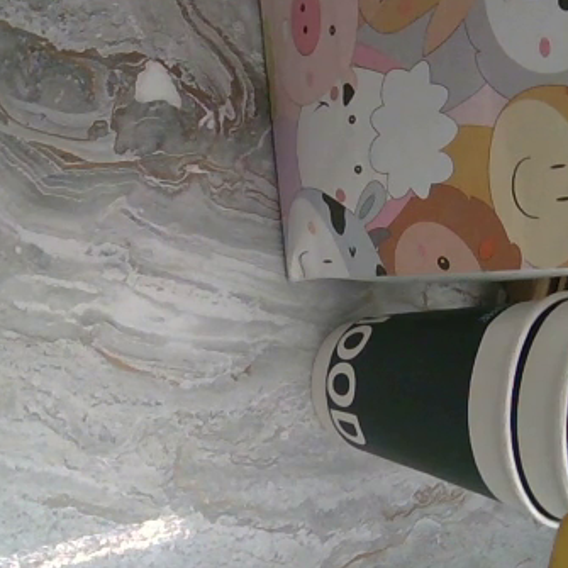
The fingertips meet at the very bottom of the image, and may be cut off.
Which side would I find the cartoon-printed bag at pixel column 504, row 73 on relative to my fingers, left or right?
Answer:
Right.
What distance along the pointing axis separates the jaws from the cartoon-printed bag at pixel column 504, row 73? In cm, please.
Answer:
14.1 cm.
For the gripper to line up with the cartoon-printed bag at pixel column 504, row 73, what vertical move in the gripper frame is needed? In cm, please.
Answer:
Up: 4.9 cm.
